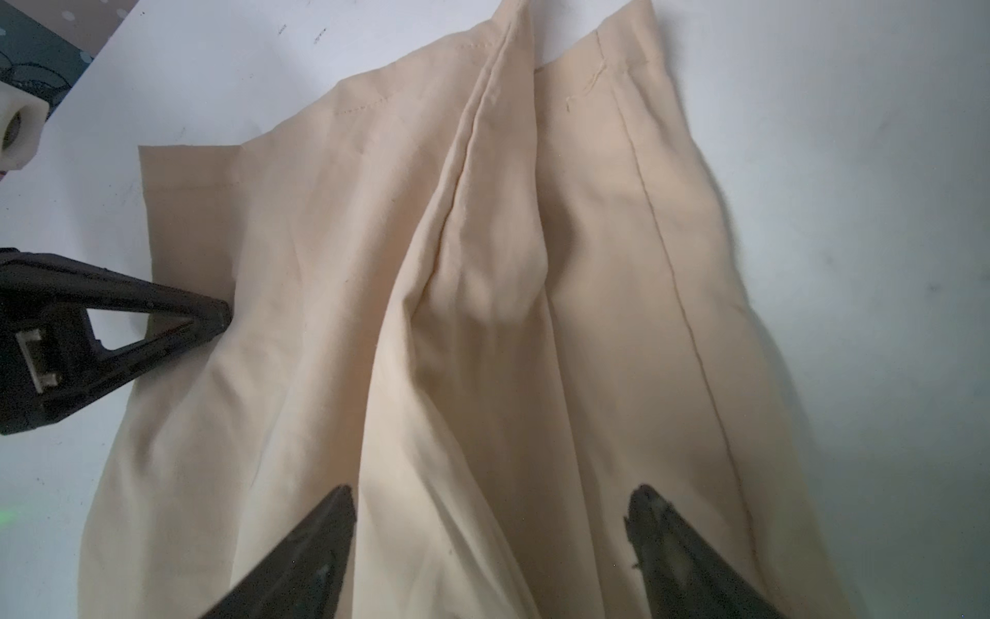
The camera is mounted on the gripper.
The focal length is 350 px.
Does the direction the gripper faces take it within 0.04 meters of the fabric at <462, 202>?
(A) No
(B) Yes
A
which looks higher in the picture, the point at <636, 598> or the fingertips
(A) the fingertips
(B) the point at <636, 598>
A
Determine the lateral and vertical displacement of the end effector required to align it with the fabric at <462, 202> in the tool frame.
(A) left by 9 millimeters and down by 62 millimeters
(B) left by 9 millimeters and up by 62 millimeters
B
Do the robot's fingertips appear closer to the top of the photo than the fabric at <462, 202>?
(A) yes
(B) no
B
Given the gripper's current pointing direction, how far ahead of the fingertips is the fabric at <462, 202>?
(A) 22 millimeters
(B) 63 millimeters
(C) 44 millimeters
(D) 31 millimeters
B
